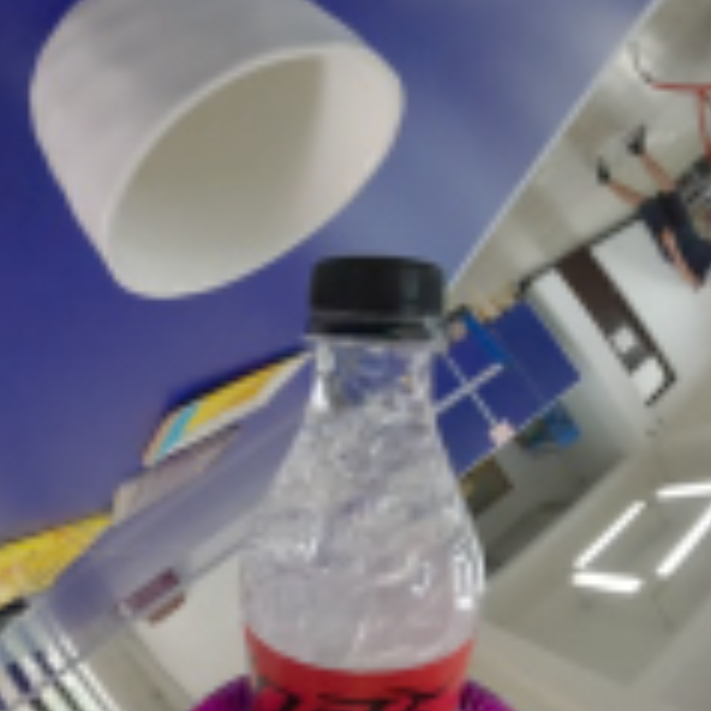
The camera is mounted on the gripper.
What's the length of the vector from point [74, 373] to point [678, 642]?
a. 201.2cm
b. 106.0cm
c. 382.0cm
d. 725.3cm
c.
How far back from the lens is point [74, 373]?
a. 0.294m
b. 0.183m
a.
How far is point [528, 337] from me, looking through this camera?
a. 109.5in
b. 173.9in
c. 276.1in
c.
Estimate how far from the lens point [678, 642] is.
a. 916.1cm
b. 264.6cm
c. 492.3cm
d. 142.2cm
b.
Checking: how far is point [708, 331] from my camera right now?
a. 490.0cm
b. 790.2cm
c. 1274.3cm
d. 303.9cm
b.
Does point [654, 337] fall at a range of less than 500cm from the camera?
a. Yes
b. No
b.
